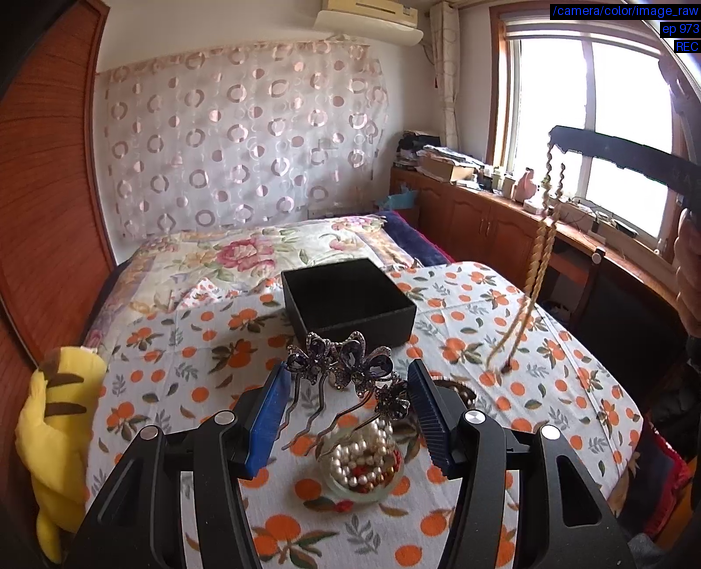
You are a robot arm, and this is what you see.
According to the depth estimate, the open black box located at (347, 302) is 39 centimeters from the camera.
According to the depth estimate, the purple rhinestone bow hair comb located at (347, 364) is 12 centimeters from the camera.
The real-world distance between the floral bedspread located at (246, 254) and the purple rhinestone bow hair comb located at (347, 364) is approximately 112 centimeters.
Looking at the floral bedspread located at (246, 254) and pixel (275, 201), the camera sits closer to the floral bedspread located at (246, 254).
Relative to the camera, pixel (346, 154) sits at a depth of 196 centimeters.
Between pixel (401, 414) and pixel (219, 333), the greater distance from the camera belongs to pixel (219, 333).
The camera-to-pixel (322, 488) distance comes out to 18 centimeters.
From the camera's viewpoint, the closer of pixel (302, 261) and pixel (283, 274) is pixel (283, 274).
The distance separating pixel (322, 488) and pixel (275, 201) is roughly 211 centimeters.
